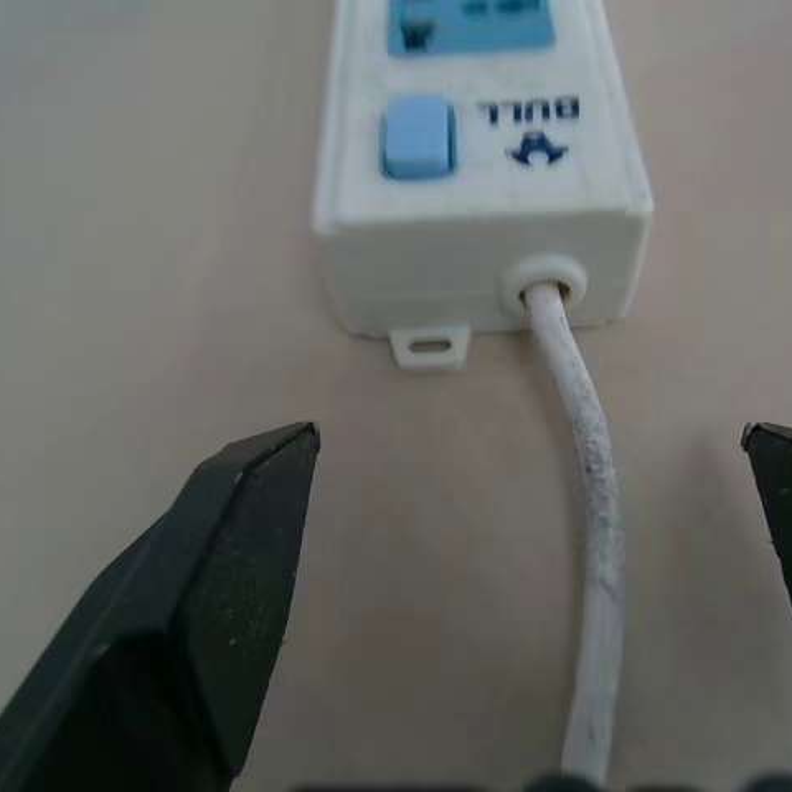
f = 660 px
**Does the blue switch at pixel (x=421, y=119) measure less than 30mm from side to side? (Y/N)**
Y

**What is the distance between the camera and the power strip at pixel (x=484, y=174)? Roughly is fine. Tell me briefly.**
The camera sees the power strip at pixel (x=484, y=174) at a depth of 11cm.

